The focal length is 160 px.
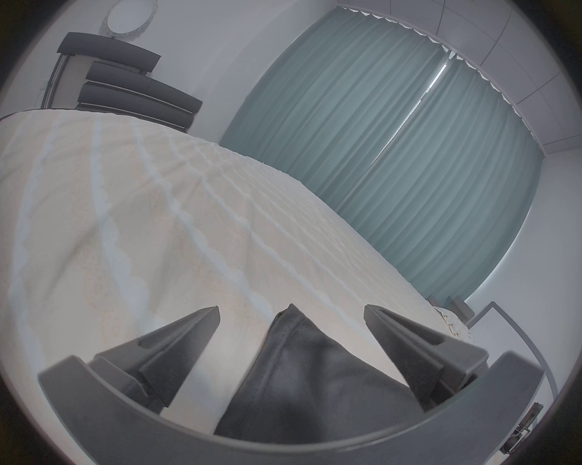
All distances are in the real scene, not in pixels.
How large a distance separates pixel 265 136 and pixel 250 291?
177.0cm

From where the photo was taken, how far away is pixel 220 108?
1442 mm

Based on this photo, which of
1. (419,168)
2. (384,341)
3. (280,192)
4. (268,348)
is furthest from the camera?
(419,168)

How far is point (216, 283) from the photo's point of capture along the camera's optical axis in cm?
11.5

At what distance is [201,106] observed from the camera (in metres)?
1.25

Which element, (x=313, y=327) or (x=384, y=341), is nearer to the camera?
(x=384, y=341)

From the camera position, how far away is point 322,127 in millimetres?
1290

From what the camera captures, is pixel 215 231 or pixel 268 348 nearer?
pixel 268 348

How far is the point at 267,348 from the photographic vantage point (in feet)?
0.31

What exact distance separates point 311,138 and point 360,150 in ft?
1.52

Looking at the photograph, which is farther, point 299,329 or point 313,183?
point 313,183

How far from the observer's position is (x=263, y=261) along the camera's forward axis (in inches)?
6.91

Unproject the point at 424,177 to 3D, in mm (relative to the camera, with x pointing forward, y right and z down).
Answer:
(1040, 1139, -469)

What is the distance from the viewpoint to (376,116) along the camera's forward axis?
3.581 ft

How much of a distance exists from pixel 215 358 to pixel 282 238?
19.3 cm

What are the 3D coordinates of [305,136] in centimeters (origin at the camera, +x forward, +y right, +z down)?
(136.4, 15.3, -91.8)

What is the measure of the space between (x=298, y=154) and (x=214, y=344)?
1.58 metres

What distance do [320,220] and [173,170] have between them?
0.45 metres

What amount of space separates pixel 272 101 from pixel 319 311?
1977 millimetres

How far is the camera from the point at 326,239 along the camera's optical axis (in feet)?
1.33

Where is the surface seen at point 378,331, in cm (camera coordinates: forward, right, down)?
(7.2, 4.9, 5.5)

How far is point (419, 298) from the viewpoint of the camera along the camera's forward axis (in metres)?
0.75

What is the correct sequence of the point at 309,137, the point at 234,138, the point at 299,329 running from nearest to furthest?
the point at 299,329, the point at 309,137, the point at 234,138
